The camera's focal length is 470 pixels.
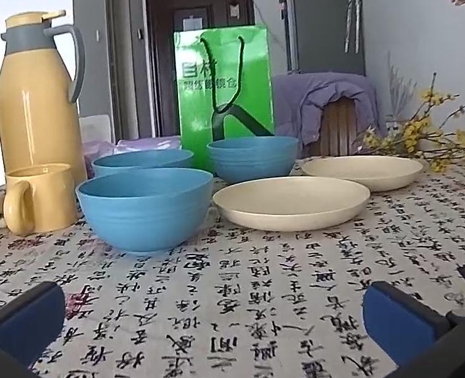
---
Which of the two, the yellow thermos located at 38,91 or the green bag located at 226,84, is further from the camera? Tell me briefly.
The farther one is the green bag.

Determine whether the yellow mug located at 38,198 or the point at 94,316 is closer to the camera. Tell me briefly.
I'd say the point at 94,316.

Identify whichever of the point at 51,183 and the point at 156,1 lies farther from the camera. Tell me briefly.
The point at 156,1 is further away.

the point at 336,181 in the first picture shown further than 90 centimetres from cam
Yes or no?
No.

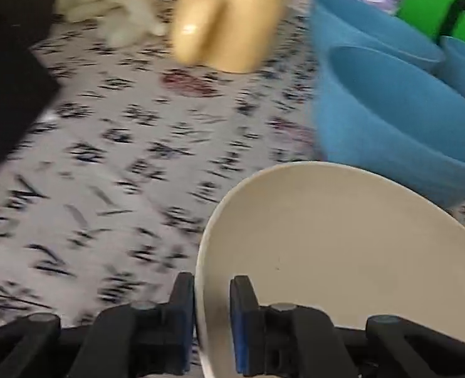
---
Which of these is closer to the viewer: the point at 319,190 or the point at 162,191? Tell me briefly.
That would be the point at 319,190.

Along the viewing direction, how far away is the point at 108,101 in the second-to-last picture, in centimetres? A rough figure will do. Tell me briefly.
The point at 108,101 in the second-to-last picture sits about 362 centimetres away.

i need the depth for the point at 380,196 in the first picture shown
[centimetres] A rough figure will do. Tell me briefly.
Estimated at 65 centimetres.

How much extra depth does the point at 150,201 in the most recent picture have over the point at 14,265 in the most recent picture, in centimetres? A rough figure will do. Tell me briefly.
My estimate is 6 centimetres.

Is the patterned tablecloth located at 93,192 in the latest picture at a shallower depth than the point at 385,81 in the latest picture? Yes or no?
Yes.

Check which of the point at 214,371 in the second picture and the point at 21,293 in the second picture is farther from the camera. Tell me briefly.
It's the point at 21,293 in the second picture.

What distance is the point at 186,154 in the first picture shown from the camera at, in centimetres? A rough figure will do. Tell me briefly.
That's 71 centimetres.

